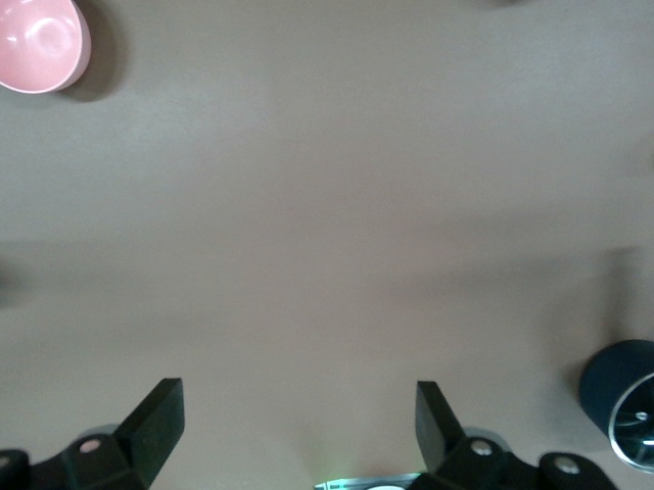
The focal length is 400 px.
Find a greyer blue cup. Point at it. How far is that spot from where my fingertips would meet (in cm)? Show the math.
Where the fingertips would meet: pixel (303, 390), depth: about 16.4 cm
Greyer blue cup: pixel (616, 385), depth: about 52.8 cm
Forward = object depth - fingertip depth = 52.8 - 16.4 = 36.4 cm
Right of the fingertips: about 39.8 cm
Down from the fingertips: about 12.8 cm
Total distance = sqrt(forward^2 + right^2 + down^2) = sqrt(36.4^2 + 39.8^2 + 12.8^2) = 55.4 cm
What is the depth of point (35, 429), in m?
0.64
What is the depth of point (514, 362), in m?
0.60
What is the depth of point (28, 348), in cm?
60.2
